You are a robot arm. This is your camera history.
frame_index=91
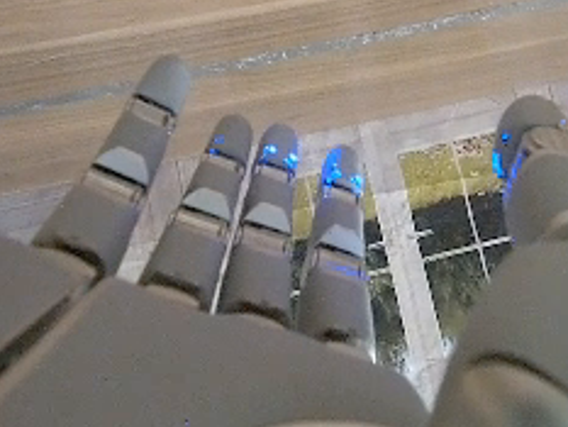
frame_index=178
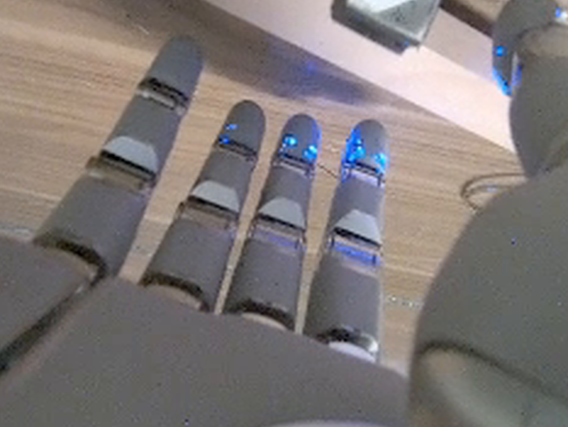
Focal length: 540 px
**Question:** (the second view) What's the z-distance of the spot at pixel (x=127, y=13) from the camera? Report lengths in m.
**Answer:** roughly 0.188 m

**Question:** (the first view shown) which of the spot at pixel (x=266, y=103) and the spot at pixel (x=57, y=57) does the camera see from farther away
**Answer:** the spot at pixel (x=266, y=103)

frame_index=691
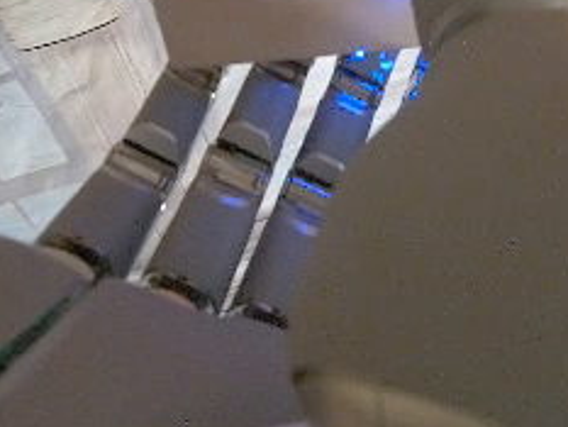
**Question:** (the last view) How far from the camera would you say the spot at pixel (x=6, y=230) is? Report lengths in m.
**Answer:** roughly 0.727 m

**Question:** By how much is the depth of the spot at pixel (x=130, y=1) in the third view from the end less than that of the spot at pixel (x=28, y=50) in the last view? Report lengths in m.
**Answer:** 0.278 m

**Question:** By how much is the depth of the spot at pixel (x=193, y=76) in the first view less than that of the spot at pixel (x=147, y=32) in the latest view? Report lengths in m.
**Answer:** 0.154 m

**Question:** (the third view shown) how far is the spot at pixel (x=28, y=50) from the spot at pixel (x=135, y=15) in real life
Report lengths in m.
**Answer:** roughly 0.119 m

